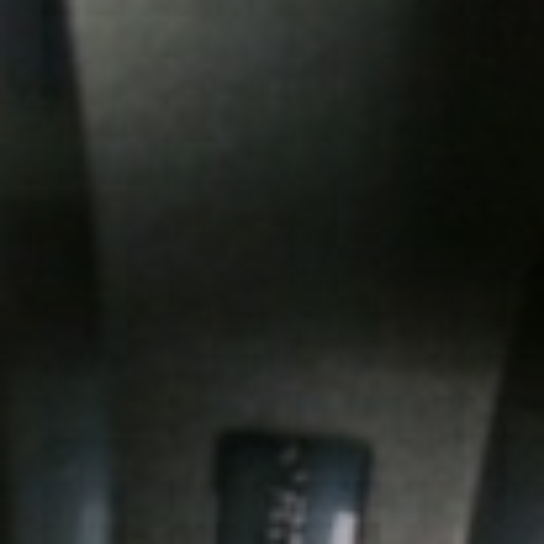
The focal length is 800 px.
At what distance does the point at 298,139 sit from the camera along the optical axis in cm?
4.4

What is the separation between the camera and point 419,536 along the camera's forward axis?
0.052 meters

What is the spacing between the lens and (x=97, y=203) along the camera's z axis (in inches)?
1.85

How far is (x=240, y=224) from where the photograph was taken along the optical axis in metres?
0.046

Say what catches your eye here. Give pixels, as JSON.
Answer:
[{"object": "dark rectangular label", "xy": [293, 520]}]

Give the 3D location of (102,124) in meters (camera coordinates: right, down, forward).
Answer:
(-0.009, -0.008, 0.045)

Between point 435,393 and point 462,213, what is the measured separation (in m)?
0.012

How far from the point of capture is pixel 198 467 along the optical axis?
0.172 feet

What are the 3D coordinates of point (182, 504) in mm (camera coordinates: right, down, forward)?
(-6, 16, 53)

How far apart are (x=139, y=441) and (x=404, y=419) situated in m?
0.017

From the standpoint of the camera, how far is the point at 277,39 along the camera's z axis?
0.043 meters

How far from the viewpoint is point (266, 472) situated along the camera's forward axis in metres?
0.052

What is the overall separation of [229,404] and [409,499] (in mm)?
13

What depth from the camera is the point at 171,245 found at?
0.047 m

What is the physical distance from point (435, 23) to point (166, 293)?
0.84 inches
